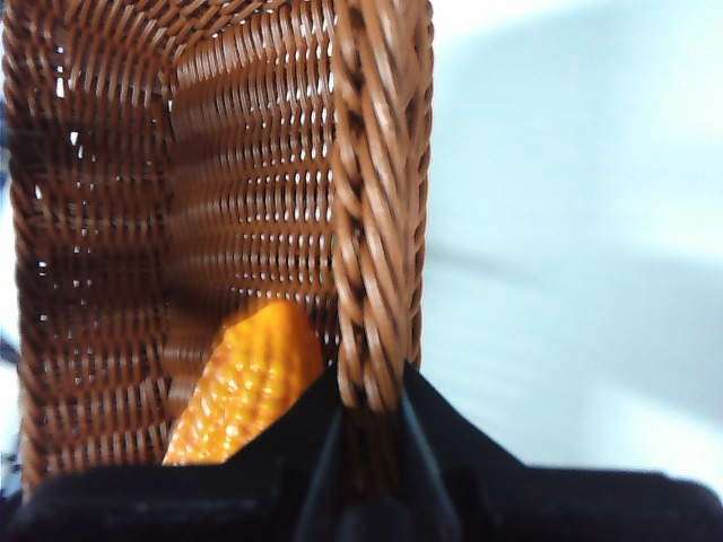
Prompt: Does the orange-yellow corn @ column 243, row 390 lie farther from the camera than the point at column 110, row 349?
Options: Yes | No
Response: No

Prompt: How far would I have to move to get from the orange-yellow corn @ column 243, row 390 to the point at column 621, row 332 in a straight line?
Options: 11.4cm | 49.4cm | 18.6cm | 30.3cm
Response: 18.6cm

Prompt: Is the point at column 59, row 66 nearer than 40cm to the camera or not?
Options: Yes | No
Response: Yes

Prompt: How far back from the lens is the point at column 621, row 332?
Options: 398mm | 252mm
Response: 252mm

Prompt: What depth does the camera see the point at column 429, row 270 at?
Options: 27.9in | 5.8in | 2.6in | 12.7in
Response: 12.7in

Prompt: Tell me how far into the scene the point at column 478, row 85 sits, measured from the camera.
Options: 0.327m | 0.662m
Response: 0.327m

